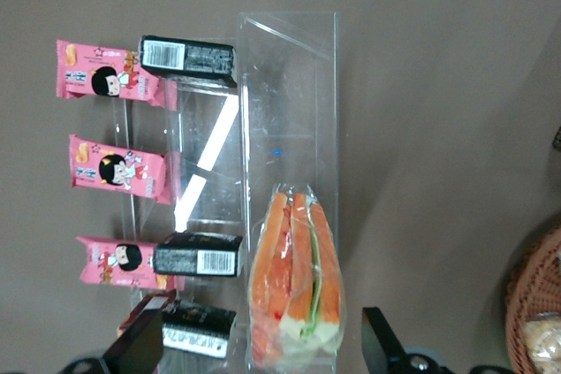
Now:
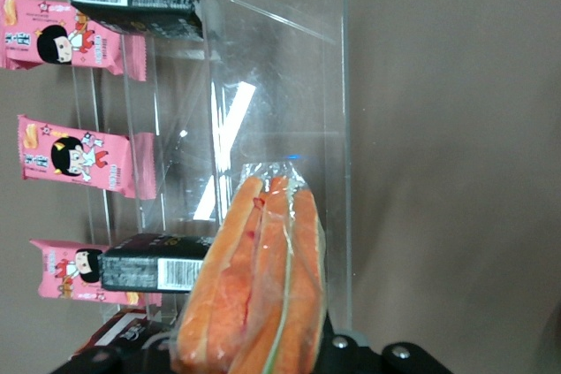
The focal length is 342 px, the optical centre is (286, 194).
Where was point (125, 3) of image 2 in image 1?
[181, 68]
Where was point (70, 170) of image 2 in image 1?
[114, 180]
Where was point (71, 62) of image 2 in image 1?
[118, 95]
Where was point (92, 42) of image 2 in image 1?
[136, 81]
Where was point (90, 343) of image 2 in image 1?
[132, 317]
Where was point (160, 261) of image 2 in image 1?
[199, 252]
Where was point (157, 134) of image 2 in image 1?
[181, 151]
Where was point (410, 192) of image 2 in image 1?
[382, 201]
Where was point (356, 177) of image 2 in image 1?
[340, 188]
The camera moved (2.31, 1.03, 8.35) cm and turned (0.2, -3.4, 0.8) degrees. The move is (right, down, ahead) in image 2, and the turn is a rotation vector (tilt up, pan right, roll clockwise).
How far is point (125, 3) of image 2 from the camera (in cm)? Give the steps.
Same point in image 1: (181, 68)
Lens distortion: small
With the camera's turn undone = (181, 68) rotated by (-0.2, 3.4, -0.8) degrees = (201, 73)
Shift in x = 201 - 125 = 76 px
Pixels from centre = 201 - 286 = -85 px
Depth = (focal length × move right - pixels from centre × move ahead) / shift = (342 × 2.31 - (-85) × 8.35) / 76 = (790.02 - (-709.75)) / 76 = 1499.77 / 76 = 19.7 cm
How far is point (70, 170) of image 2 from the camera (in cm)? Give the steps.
Same point in image 1: (114, 180)
Lens distortion: small
With the camera's turn undone = (114, 180) rotated by (-0.2, 3.4, -0.8) degrees = (139, 184)
Shift in x = 139 - 70 = 69 px
Pixels from centre = 139 - 286 = -147 px
Depth = (focal length × move right - pixels from centre × move ahead) / shift = (342 × 2.31 - (-147) × 8.35) / 69 = (790.02 - (-1227.45)) / 69 = 2017.47 / 69 = 29.2 cm
